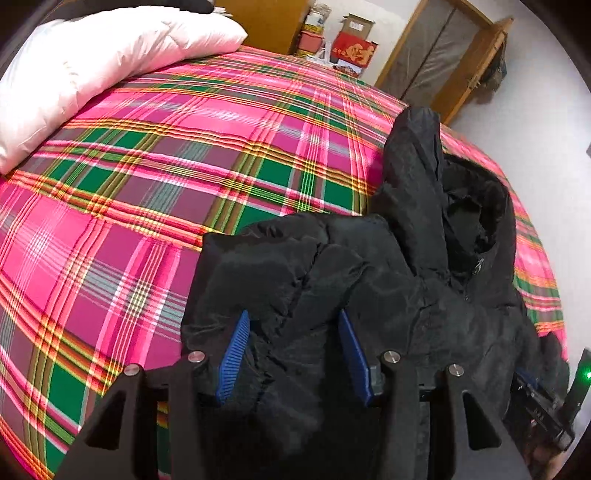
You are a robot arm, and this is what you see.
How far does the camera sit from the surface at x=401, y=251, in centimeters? 17.5 centimeters
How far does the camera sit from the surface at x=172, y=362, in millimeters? 118 millimeters
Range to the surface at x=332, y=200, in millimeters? 232 millimeters
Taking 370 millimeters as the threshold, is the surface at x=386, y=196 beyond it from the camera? no
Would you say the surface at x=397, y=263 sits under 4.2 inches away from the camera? no
